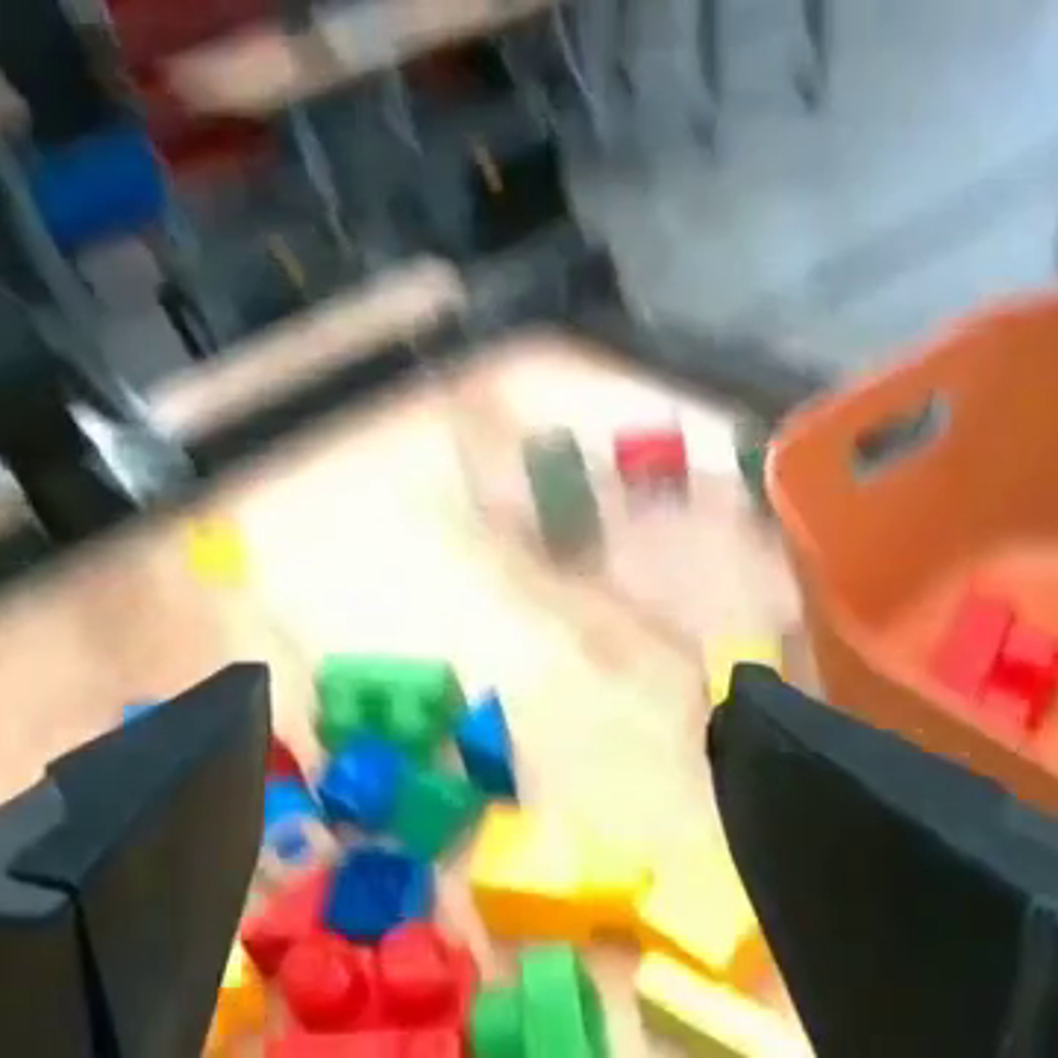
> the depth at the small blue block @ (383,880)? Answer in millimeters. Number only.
342
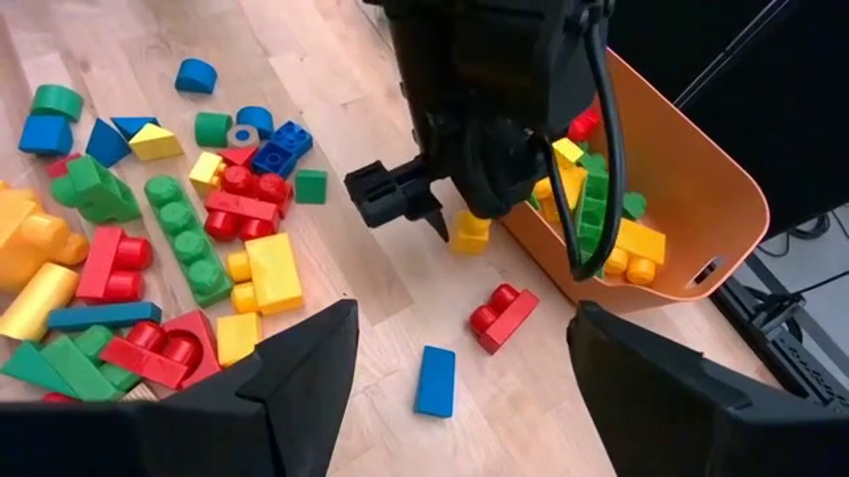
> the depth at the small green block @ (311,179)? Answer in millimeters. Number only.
436
